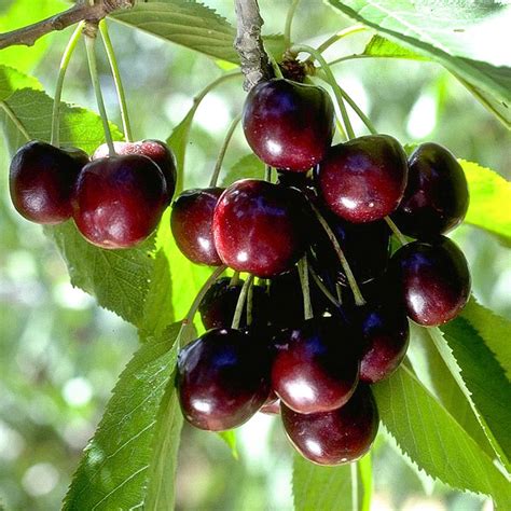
1. Give the depth of the dark red cherry located at x=222, y=380 relative to the camera.
1: 31.0 cm 2: 64.8 cm
1
2. Taking 70 cm as the threshold, is the cherry stem located at x=98, y=91 beyond it from the camera?
1: Yes 2: No
2
3. What's the depth to the green stem located at x=60, y=84?
1: 35.4 cm 2: 18.6 cm
1
4. distance from camera to the spot at pixel x=168, y=17?
1: 12.3 cm 2: 38.2 cm 3: 21.6 cm 4: 67.4 cm
2
5. What's the camera's distance to the cluster of cherries located at x=314, y=244?
1: 110.7 cm 2: 33.1 cm 3: 60.6 cm 4: 18.1 cm
2
6. Which is closer: the spot at pixel x=319, y=364, the spot at pixel x=491, y=193?
1: the spot at pixel x=491, y=193 2: the spot at pixel x=319, y=364
2
7. depth of the spot at pixel x=437, y=156
1: 16.2 cm 2: 34.1 cm
2
